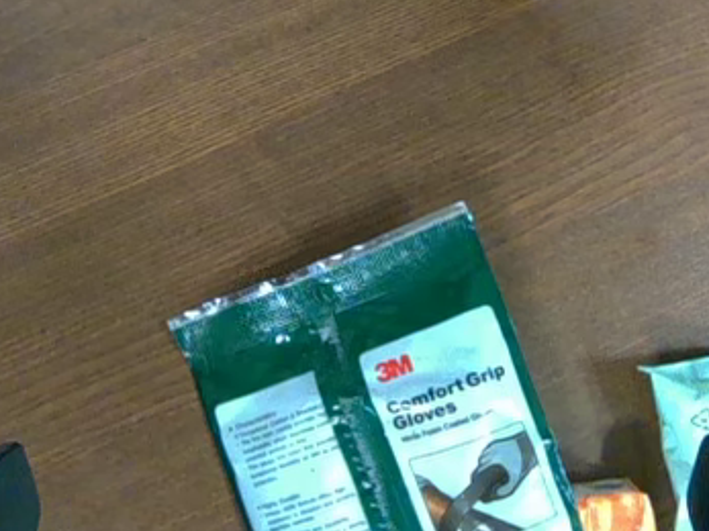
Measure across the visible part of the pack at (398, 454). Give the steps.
True size ≈ 13.3 cm
Opposite edges: (243, 513), (537, 402)
Size in the image = √((537 - 243)² + (513 - 402)²) = 314 px
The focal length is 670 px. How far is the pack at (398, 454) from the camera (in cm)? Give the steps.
Depth = focal length · true size / size in the image = 670 · 13.3 / 314 = 28.4 cm
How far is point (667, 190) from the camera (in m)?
0.314
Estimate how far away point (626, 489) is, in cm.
27.4
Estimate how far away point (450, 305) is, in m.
0.275
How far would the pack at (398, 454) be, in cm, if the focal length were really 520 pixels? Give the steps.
Depth = focal length · true size / size in the image = 520 · 13.3 / 314 = 22.0 cm
